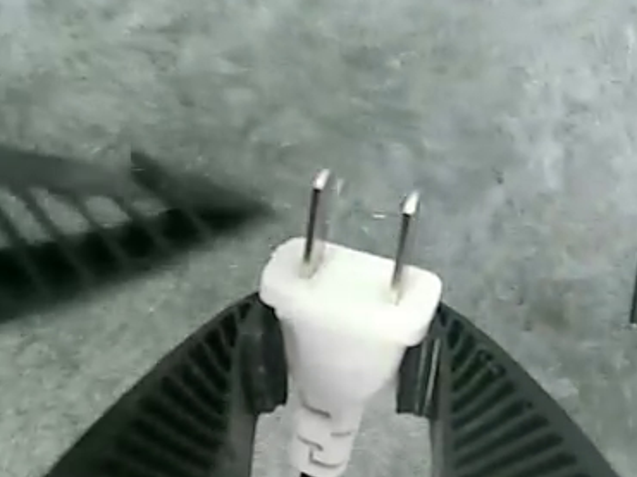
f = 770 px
What is the depth value of the white two-prong plug at [341, 300]? Give it in millimeters.
112 mm.
Work out how far the point at [579, 307] is from the camera's viewpoint. Give it in millimeters.
244 mm.
Let me know the depth of the point at [66, 186]. Give it in millimeters.
86 mm.
